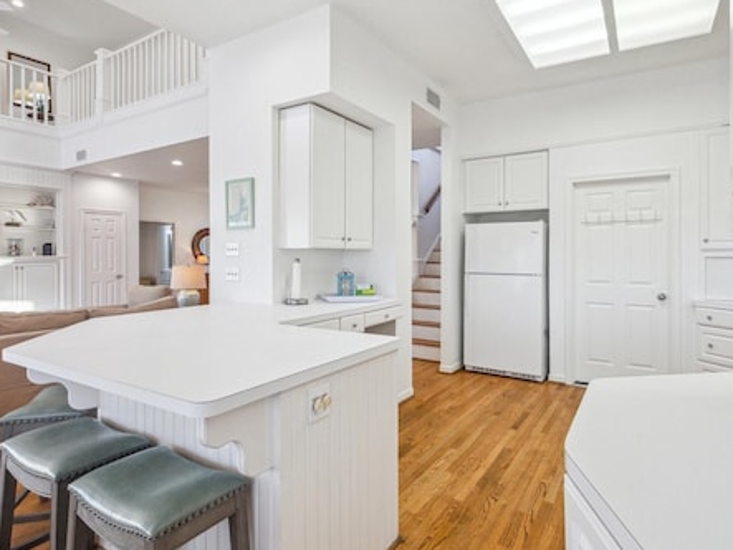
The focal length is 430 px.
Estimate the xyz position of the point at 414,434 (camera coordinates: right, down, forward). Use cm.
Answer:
(33, 109, 303)

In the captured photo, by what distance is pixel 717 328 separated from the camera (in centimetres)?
331

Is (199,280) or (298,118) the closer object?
(298,118)

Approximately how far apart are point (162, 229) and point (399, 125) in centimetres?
662

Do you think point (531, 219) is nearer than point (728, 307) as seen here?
No

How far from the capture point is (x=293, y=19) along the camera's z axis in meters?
2.95

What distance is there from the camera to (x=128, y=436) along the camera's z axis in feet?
5.16

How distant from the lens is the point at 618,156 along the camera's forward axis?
388 cm

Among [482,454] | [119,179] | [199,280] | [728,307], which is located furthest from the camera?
[119,179]

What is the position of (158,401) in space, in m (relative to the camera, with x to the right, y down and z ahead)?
(-0.52, 0.31, 1.09)

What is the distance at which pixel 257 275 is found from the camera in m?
3.20

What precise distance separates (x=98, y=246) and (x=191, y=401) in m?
7.29

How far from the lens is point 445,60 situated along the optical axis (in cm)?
361

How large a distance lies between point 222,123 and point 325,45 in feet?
3.58

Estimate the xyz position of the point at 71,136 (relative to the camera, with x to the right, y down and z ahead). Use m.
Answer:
(-4.27, -2.01, 6.18)

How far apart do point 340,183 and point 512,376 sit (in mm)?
2637

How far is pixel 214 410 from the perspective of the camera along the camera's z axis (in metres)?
1.04

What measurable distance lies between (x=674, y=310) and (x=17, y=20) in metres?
10.2

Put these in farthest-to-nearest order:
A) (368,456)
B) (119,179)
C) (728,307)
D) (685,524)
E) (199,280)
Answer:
(119,179)
(199,280)
(728,307)
(368,456)
(685,524)

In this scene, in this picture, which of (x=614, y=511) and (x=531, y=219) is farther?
(x=531, y=219)

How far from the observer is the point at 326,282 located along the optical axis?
3.64 m

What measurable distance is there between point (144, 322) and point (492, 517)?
1.96 m

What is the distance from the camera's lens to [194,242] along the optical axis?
8.98 metres
